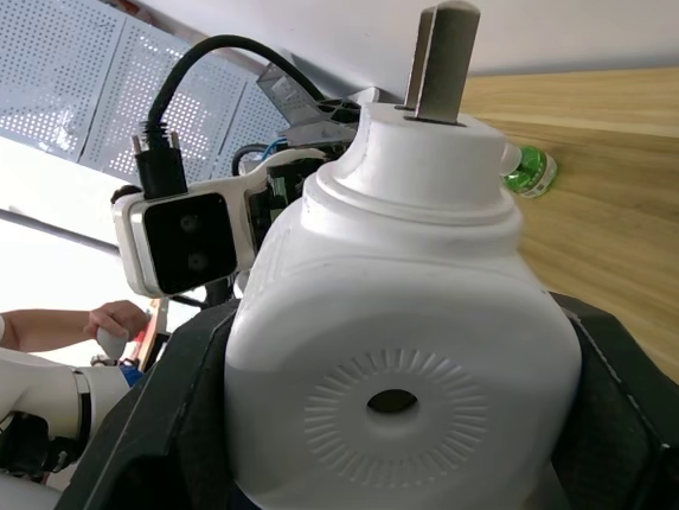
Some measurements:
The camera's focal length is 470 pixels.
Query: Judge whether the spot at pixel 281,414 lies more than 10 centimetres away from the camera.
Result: Nope
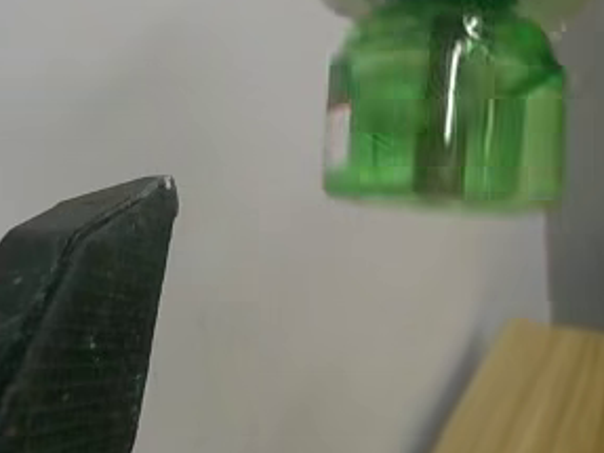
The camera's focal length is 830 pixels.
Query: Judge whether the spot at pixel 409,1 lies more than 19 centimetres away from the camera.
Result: Nope
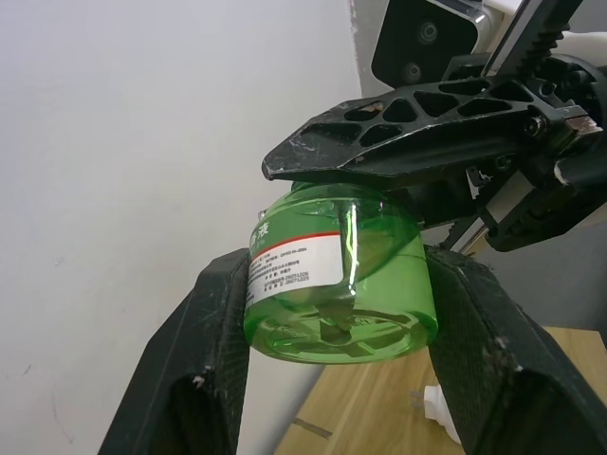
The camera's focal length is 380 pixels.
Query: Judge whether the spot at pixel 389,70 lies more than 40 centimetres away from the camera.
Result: Nope
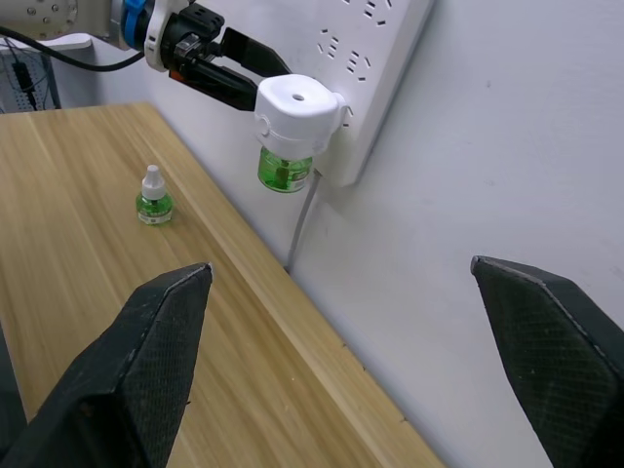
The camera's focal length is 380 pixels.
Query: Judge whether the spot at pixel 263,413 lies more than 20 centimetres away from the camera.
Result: Yep
